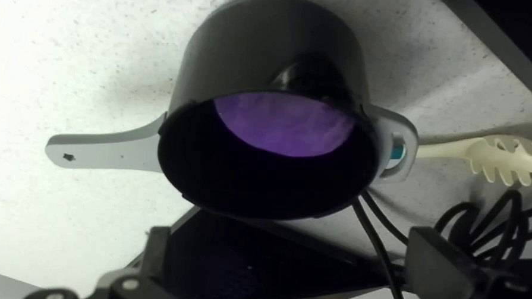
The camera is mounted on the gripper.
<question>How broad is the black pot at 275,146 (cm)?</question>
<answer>Around 12.4 cm, I'd say.</answer>
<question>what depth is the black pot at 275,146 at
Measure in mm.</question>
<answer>232 mm.</answer>
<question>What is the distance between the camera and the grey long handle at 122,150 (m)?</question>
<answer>Close to 0.246 m.</answer>
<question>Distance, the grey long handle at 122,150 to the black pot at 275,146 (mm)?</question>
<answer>Approximately 85 mm.</answer>
